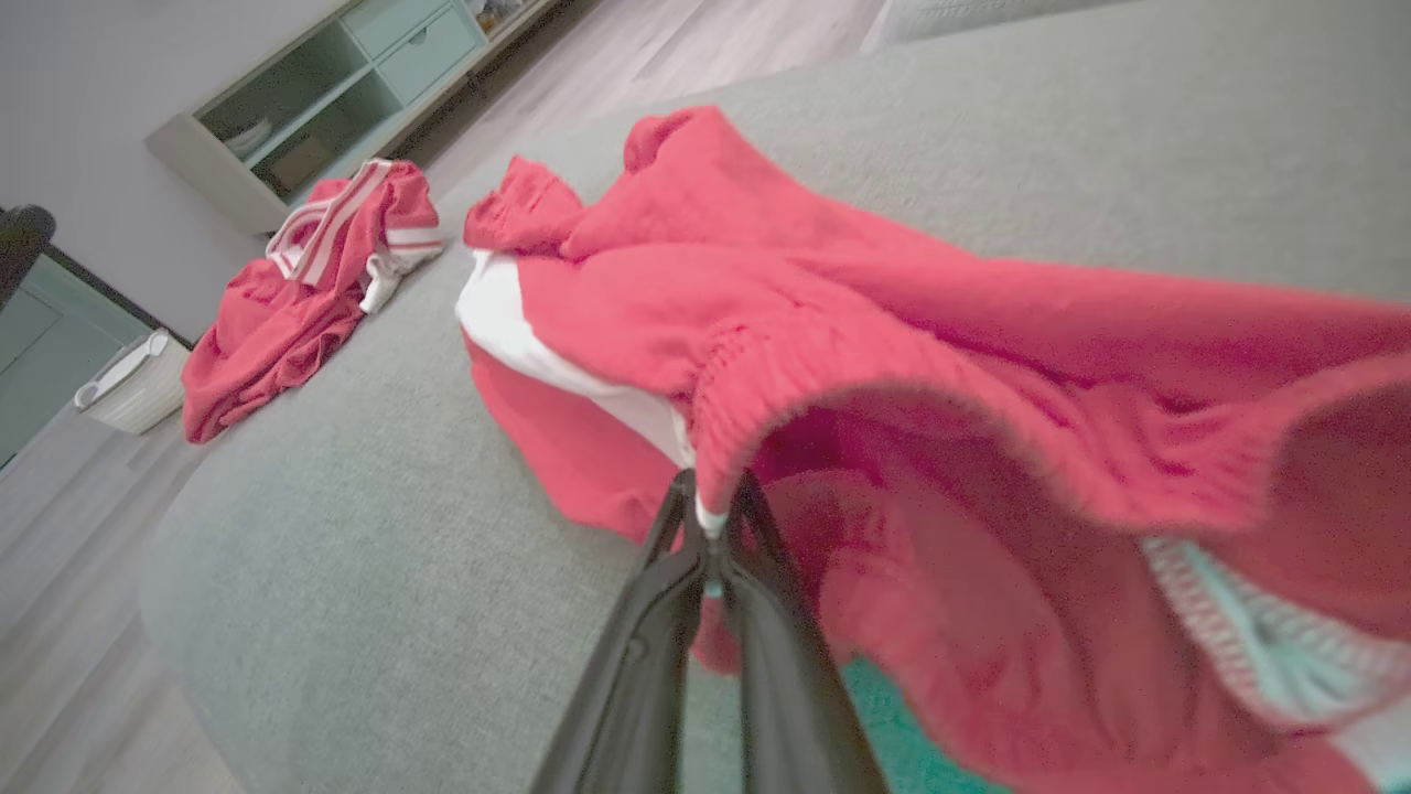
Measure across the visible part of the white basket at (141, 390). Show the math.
Real span ≈ 19.9 cm
Edge pixels: (119, 361), (164, 420)
Span in the image = sqrt((164 - 119)^2 + (420 - 361)^2) = 74 px
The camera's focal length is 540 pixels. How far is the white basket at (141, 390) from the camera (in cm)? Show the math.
Depth = focal length * real span / span in the image = 540 * 19.9 / 74 = 145.2 cm
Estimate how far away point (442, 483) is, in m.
0.228
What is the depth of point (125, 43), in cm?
143.2
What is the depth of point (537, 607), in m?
0.175
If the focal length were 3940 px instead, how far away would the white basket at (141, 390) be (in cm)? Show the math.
Depth = focal length * real span / span in the image = 3940 * 19.9 / 74 = 1059.5 cm
